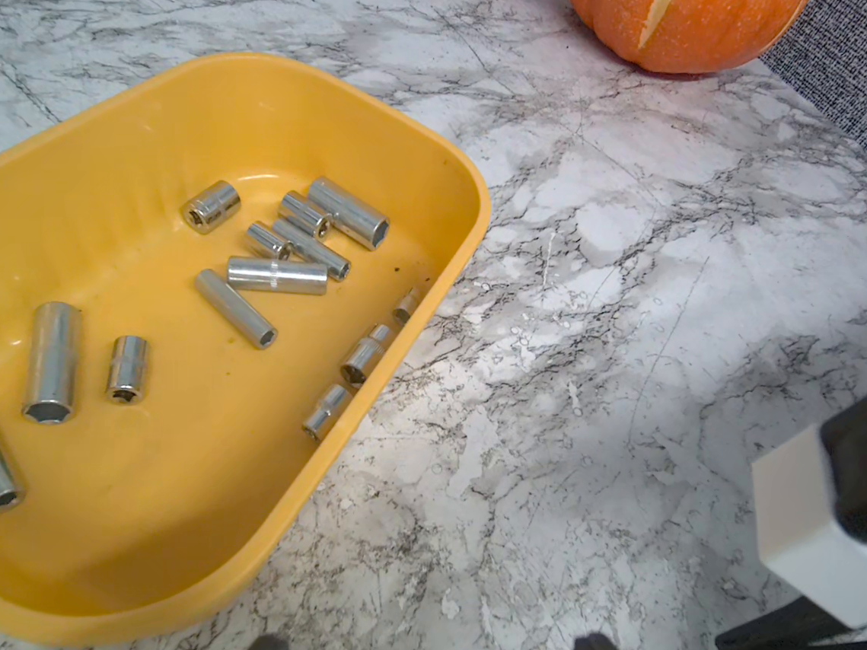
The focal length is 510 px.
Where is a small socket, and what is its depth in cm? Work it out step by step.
Location: (211, 208)
Opposite edges: (189, 224), (234, 189)
Apparent size = sqrt((234 - 189)^2 + (224 - 189)^2) = 57 px
True size: about 2.8 cm
Depth = focal length * true size / apparent size = 510 * 2.8 / 57 = 25.1 cm
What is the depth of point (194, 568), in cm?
18.2
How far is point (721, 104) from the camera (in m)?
0.475
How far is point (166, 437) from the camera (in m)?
0.204
